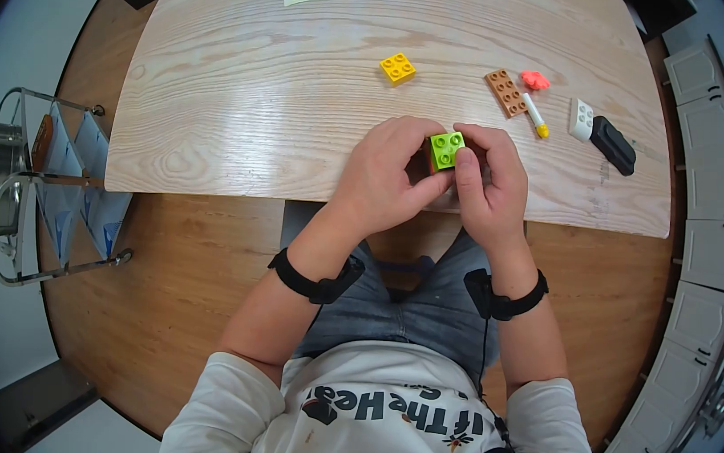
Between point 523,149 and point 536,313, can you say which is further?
point 523,149

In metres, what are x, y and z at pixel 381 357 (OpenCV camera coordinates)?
(0.025, 0.177, 0.342)

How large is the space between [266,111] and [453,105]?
233 mm

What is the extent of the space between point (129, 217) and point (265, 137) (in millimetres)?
1376

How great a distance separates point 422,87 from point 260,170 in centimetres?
22.2

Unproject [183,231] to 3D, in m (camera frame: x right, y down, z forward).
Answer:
(-0.824, 0.025, 1.074)

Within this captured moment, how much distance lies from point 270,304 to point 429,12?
0.428 meters

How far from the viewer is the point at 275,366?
30.2 cm

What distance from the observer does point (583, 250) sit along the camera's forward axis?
989 mm

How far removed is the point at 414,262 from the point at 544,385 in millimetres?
833

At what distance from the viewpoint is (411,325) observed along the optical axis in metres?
0.446

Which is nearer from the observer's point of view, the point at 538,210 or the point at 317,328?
the point at 538,210

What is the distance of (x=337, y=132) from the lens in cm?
30.8

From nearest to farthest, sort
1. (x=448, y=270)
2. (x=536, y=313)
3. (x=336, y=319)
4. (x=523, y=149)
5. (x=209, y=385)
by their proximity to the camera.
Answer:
1. (x=209, y=385)
2. (x=536, y=313)
3. (x=523, y=149)
4. (x=336, y=319)
5. (x=448, y=270)

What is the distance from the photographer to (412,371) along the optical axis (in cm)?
32.2

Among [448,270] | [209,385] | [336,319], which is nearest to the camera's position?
[209,385]

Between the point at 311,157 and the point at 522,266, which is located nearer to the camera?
the point at 522,266

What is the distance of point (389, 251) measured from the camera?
1.121 m

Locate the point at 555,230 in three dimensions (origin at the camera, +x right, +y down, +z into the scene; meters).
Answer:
(0.859, 0.020, 1.001)

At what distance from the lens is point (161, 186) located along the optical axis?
1.070ft

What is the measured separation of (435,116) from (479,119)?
0.187 feet

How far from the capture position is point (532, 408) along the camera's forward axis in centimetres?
22.5

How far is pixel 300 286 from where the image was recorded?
0.930 feet
